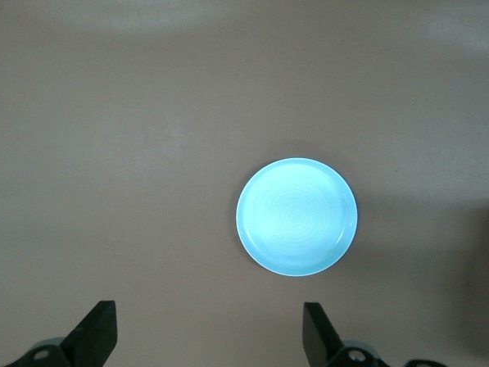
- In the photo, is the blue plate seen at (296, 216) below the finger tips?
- No.
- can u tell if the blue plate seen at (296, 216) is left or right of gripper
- Right.
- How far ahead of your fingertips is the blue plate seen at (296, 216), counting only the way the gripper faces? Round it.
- 34 cm.
